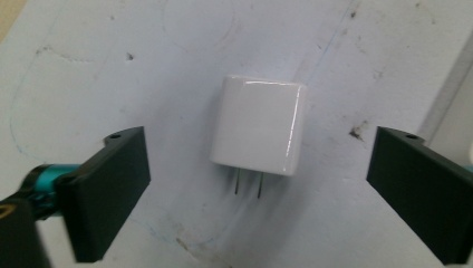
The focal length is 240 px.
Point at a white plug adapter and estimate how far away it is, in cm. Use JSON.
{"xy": [258, 125], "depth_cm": 12.3}
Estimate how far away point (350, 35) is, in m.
0.150
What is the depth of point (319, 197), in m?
0.141
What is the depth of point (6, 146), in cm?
16.2
